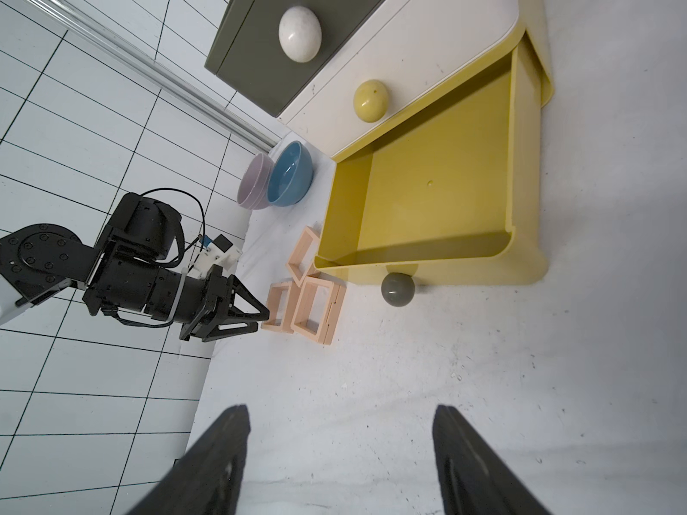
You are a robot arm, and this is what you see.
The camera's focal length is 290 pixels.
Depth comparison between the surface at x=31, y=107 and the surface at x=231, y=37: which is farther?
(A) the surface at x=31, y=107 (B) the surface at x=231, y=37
(A)
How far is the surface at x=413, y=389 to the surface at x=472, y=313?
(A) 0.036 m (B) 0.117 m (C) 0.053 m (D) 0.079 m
(D)
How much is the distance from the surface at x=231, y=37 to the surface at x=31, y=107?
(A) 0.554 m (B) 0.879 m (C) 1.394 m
(A)
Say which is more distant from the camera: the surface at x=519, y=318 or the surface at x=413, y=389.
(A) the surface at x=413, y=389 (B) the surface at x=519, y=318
(A)
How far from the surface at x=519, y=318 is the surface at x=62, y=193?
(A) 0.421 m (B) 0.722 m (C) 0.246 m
(B)
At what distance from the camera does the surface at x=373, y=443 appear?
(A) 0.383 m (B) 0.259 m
(B)
